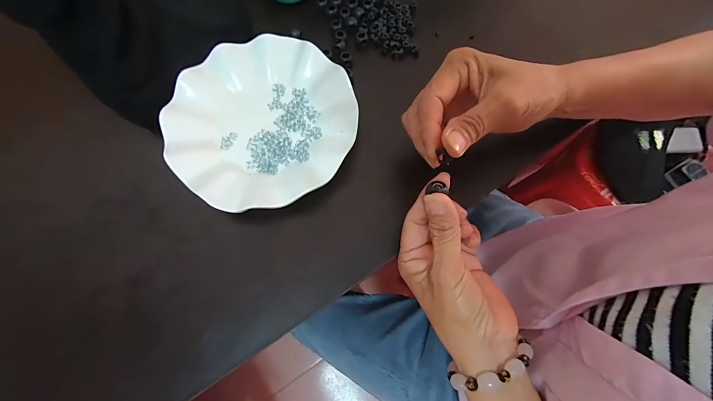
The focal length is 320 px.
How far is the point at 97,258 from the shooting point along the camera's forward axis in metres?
0.306

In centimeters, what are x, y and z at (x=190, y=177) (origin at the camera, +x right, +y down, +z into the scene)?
(-15.5, -2.1, 29.3)

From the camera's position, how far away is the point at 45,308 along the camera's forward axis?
0.299 metres

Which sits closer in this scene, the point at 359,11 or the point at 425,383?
the point at 359,11

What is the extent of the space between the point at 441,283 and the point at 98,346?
0.308 m

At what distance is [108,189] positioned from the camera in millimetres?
313

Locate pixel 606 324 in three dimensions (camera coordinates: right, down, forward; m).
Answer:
(0.161, 0.080, 0.203)

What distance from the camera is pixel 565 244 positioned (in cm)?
32.7

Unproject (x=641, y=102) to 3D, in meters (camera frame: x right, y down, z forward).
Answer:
(0.255, -0.088, 0.282)

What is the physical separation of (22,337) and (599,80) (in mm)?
547

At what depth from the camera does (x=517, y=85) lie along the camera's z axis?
22.0cm

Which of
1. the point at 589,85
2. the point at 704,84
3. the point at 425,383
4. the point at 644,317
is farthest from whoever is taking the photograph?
the point at 425,383

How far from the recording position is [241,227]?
30.5cm

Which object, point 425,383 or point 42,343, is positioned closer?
point 42,343

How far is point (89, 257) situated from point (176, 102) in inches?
6.85

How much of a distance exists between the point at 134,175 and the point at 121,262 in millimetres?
88

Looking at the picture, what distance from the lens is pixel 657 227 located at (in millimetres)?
258

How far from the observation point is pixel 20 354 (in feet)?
0.939

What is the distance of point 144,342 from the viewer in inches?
10.97

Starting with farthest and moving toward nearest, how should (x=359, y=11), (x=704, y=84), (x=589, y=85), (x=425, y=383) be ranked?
1. (x=425, y=383)
2. (x=359, y=11)
3. (x=704, y=84)
4. (x=589, y=85)

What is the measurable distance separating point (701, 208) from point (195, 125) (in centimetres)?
43.9

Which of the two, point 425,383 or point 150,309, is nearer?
point 150,309

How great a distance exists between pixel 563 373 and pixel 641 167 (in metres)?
0.587
